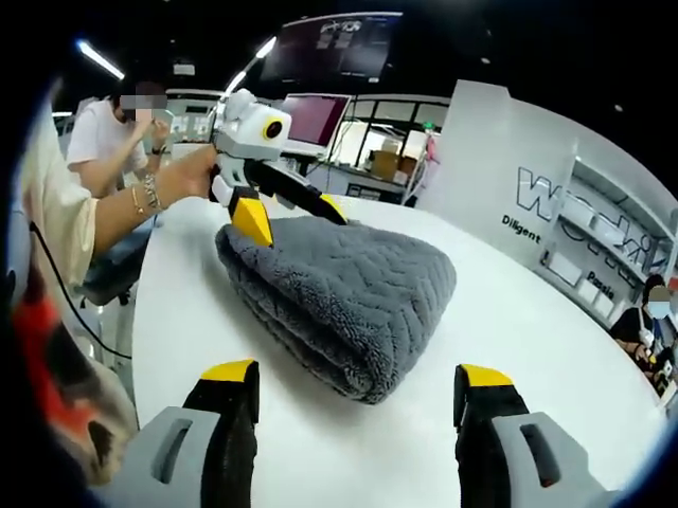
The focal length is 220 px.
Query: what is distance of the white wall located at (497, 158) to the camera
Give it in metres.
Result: The distance from the camera to the white wall located at (497, 158) is 1.995 m.
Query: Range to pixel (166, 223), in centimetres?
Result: Pixel (166, 223) is at a depth of 25.5 cm.
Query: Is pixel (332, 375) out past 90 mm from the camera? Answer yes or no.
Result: Yes
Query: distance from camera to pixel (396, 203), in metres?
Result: In this image, the depth of pixel (396, 203) is roughly 2.716 m.
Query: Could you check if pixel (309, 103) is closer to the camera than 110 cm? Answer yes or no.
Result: Yes
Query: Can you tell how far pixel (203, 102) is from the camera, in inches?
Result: Relative to the camera, pixel (203, 102) sits at a depth of 145.6 in.
